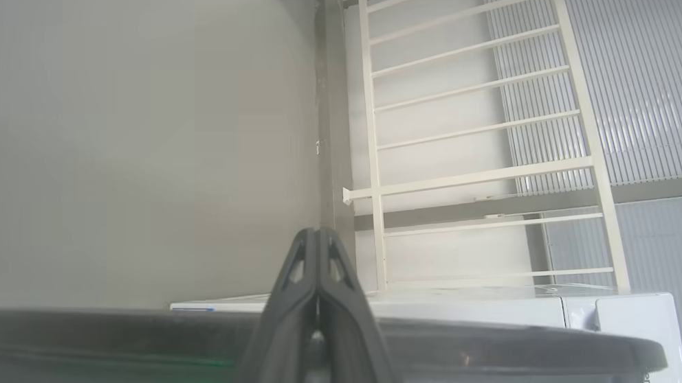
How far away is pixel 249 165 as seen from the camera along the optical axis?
90.9cm

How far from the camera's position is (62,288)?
18.63 inches

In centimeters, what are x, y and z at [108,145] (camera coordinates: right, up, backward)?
(-40.3, 8.0, -55.8)

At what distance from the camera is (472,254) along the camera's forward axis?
1108mm

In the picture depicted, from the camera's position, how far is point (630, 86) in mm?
1000

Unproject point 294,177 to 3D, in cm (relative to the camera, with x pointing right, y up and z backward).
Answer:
(-15.3, 4.5, -111.2)

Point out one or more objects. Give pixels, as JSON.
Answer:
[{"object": "white ladder-like rack", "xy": [478, 123]}]

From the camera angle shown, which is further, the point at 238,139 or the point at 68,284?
the point at 238,139

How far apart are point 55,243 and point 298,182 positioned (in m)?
0.721

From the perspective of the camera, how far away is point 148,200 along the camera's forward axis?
2.045 ft

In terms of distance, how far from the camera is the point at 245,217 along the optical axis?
874 millimetres

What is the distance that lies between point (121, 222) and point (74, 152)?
0.139 meters

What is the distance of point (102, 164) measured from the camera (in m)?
0.544

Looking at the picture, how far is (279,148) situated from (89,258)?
2.046 feet

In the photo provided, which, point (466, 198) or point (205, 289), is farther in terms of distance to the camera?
point (466, 198)

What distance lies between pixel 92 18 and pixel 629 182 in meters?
1.412

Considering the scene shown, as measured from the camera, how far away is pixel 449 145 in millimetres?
1108

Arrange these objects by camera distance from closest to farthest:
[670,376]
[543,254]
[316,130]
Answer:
[670,376] < [543,254] < [316,130]
